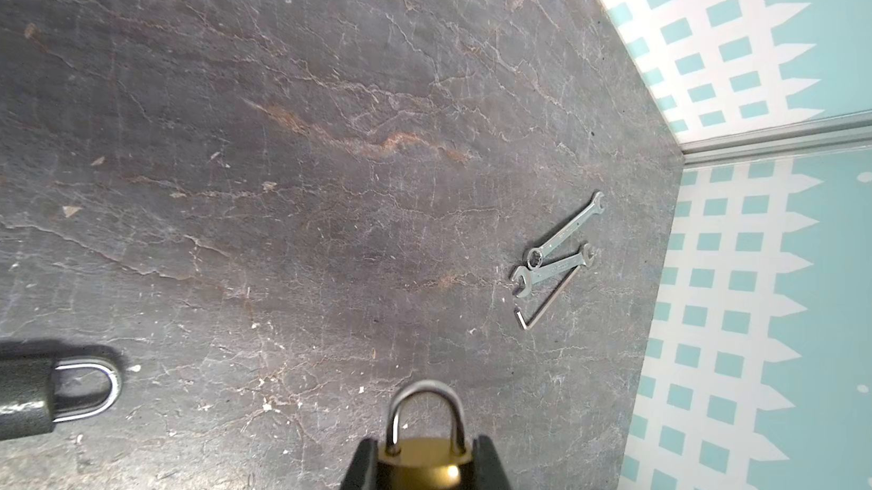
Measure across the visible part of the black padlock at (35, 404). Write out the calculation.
Real span ≈ 3.2 cm
Opposite edges: (28, 357), (40, 433)
Apparent span = √((40 - 28)² + (433 - 357)²) = 77 px
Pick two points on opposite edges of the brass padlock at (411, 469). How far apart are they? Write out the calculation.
Real span ≈ 2.2 cm
Opposite edges: (377, 469), (472, 469)
Apparent span = 472 - 377 = 95 px
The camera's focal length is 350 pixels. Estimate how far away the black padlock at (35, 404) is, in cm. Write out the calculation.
Distance from the camera = focal length · real span / apparent span = 350 · 3.2 / 77 = 14.5 cm
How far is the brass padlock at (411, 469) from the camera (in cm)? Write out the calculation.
Distance from the camera = focal length · real span / apparent span = 350 · 2.2 / 95 = 8.1 cm
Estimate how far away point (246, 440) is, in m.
0.213
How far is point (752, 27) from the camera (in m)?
0.436
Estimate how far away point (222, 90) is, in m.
0.197
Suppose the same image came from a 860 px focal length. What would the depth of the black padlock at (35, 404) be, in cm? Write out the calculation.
Distance from the camera = focal length · real span / apparent span = 860 · 3.2 / 77 = 35.7 cm
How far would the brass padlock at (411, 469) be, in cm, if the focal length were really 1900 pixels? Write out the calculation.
Distance from the camera = focal length · real span / apparent span = 1900 · 2.2 / 95 = 44.0 cm
